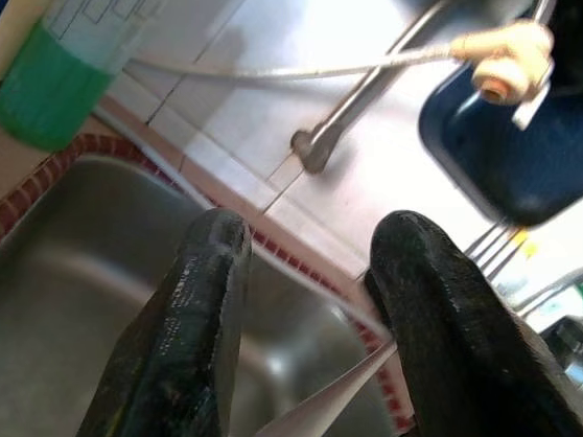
(1) camera-to-spot at pixel (574, 296) minus camera-to-spot at pixel (317, 16)?
Options: 21.1 cm | 30.5 cm
Solution: 21.1 cm
(2) Tell me the distance between the camera and the spot at pixel (92, 300).
Options: 107.7 cm | 70.2 cm | 165.3 cm | 45.8 cm
Solution: 45.8 cm
(3) Give me the range from the camera to the spot at pixel (227, 123).
Options: 82.3 cm | 32.0 cm | 51.4 cm
Solution: 51.4 cm
(4) i need the depth for the spot at pixel (510, 274)
Options: 609.1 cm | 130.3 cm | 60.2 cm | 281.7 cm
Solution: 60.2 cm
(5) Say the depth of the spot at pixel (476, 325).
Options: 9.4 cm | 21.3 cm | 6.3 cm | 14.2 cm
Solution: 6.3 cm
(6) what depth is the spot at pixel (27, 88) at
Options: 48.1 cm | 28.8 cm
Solution: 28.8 cm
